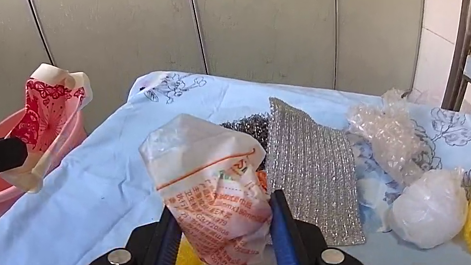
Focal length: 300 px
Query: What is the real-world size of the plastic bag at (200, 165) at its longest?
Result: 0.064 m
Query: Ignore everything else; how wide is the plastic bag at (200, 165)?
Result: 0.040 m
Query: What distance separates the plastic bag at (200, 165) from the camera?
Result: 0.111 m
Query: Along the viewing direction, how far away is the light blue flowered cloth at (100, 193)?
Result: 0.280 m
